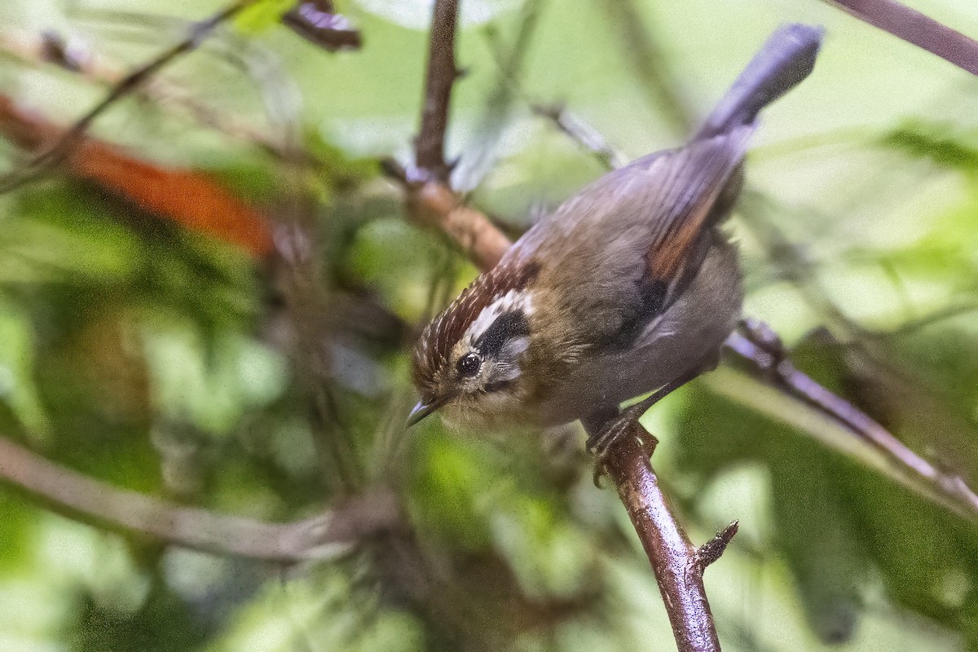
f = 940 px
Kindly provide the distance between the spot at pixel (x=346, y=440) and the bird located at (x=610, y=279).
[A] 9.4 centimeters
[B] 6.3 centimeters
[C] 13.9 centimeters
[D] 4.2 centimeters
[B] 6.3 centimeters
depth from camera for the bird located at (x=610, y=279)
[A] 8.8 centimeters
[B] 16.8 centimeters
[B] 16.8 centimeters
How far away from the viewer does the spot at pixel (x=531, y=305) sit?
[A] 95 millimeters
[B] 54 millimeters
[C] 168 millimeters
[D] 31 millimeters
[C] 168 millimeters
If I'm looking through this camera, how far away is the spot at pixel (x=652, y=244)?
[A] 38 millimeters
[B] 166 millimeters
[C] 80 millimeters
[B] 166 millimeters
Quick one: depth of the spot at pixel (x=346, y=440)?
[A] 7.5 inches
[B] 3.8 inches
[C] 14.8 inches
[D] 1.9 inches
[A] 7.5 inches
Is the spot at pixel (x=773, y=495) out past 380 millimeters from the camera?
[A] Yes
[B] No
[B] No
